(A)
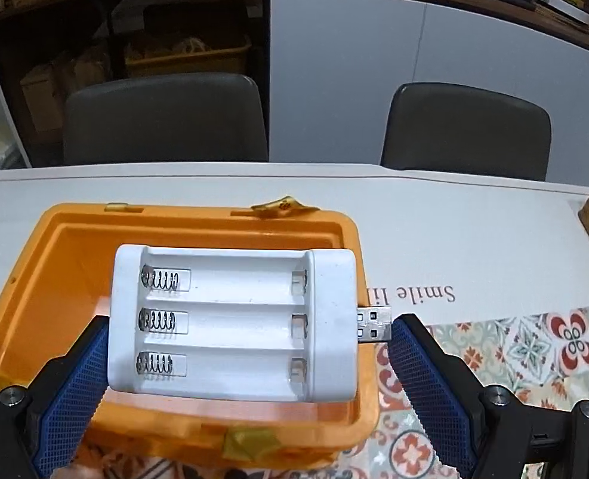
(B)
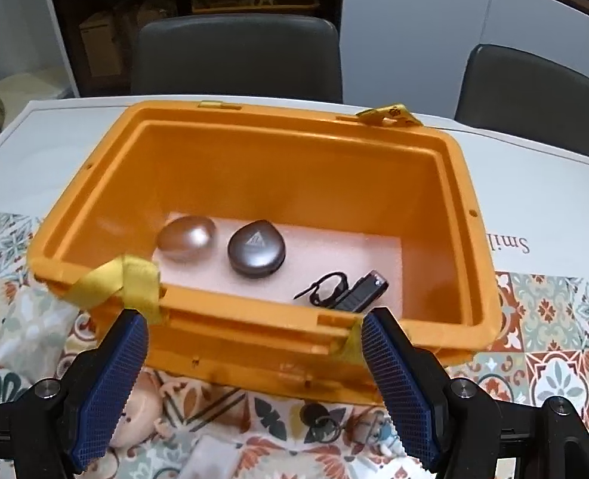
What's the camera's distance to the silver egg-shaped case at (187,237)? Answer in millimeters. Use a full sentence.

From the look of it, the silver egg-shaped case at (187,237) is 342 mm from the camera.

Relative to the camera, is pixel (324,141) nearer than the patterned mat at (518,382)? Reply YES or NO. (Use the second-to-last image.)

NO

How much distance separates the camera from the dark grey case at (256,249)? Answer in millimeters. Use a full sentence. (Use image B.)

Seen from the camera, the dark grey case at (256,249) lies at a depth of 340 mm.

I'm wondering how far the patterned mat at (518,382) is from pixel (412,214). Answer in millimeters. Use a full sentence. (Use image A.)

The distance separating pixel (412,214) and the patterned mat at (518,382) is roughly 291 mm.

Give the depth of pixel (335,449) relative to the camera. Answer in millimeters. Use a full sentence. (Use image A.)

Pixel (335,449) appears at a camera distance of 198 mm.

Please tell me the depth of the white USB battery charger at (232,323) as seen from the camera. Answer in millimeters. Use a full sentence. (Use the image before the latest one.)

The white USB battery charger at (232,323) has a depth from the camera of 109 mm.

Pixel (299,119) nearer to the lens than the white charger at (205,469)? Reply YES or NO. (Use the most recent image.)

NO

